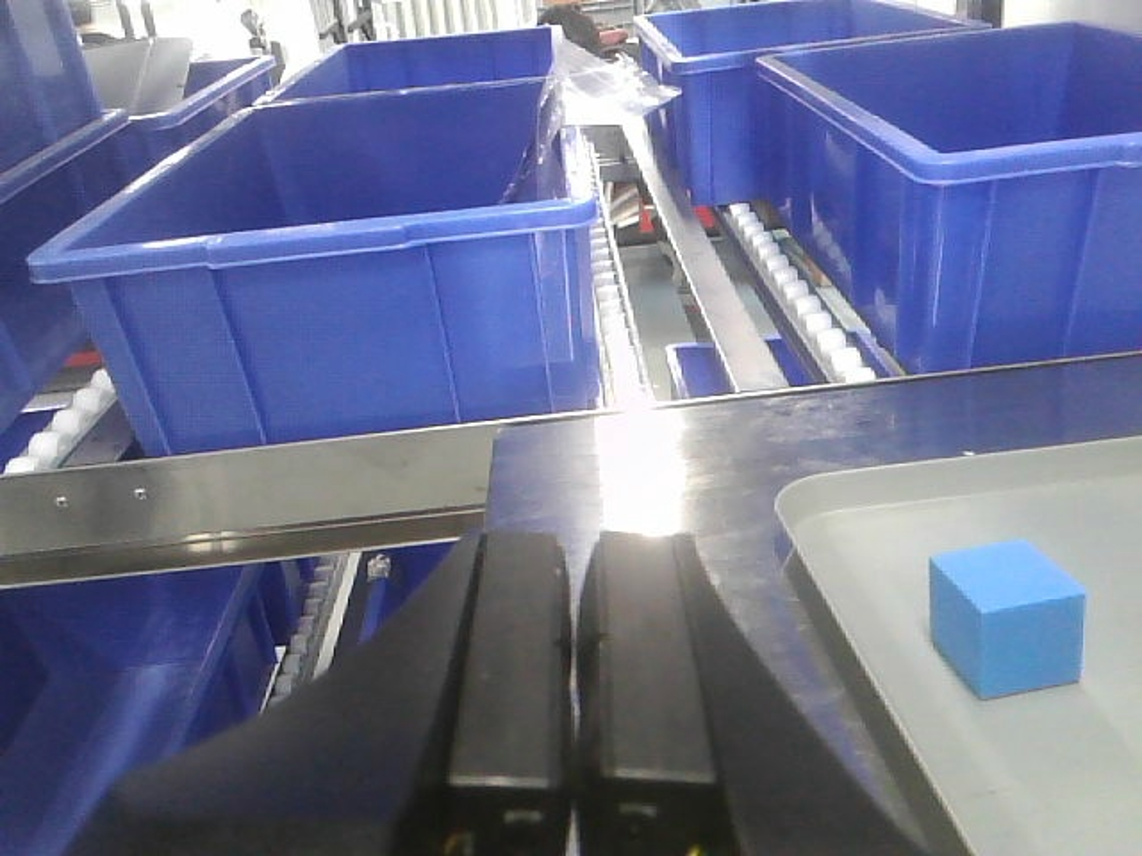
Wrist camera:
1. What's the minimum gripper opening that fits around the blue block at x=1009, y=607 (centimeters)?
5.0cm
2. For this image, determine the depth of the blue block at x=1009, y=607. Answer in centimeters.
29.0cm
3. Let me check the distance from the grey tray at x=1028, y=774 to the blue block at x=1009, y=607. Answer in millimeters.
51mm
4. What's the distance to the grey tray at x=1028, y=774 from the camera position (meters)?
0.277m
